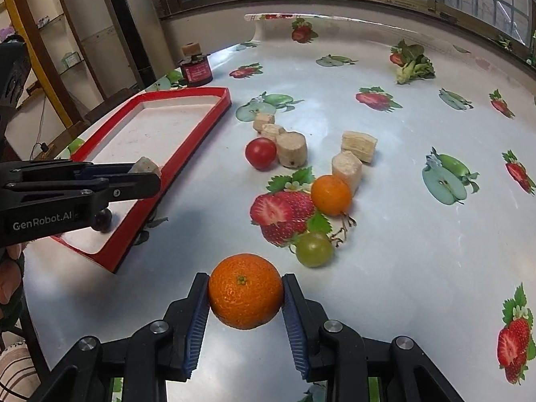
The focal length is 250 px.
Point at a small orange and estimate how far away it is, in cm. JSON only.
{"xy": [245, 285], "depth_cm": 10.4}
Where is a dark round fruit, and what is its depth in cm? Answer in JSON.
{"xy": [104, 225], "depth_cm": 23.6}
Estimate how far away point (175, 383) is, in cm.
14.5
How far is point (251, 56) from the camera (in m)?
0.514
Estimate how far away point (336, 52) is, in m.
0.467
